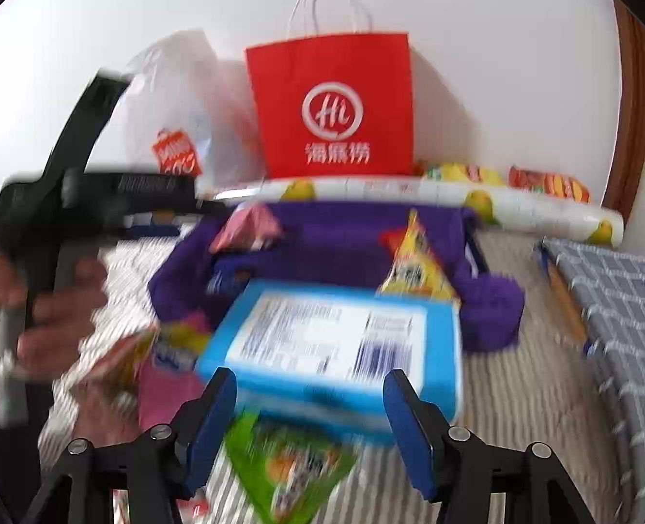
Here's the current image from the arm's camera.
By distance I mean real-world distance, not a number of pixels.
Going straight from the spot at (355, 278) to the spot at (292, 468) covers 0.207 m.
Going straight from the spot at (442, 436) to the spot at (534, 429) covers 0.172 m.
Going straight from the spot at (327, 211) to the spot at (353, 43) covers 0.240 m.
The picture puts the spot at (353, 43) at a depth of 0.315 m.
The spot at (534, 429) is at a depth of 0.153 m.
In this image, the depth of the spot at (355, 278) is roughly 0.308 m.
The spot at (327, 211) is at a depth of 0.402 m.
